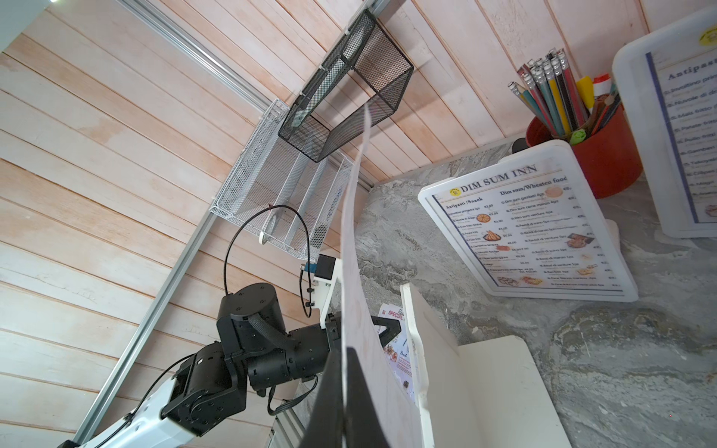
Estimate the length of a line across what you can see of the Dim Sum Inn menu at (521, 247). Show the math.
Real span ≈ 17.8 cm
Opposite edges: (473, 271), (599, 210)
Apparent span = √((599 - 473)² + (271 - 210)²) = 140 px
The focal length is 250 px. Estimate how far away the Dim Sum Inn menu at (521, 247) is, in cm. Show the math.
Distance from the camera = focal length · real span / apparent span = 250 · 17.8 / 140 = 31.8 cm
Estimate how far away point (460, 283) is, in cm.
48.2
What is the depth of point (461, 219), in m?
0.344
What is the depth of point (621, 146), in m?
0.311
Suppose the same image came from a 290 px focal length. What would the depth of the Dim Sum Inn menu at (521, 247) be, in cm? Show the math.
Distance from the camera = focal length · real span / apparent span = 290 · 17.8 / 140 = 36.9 cm
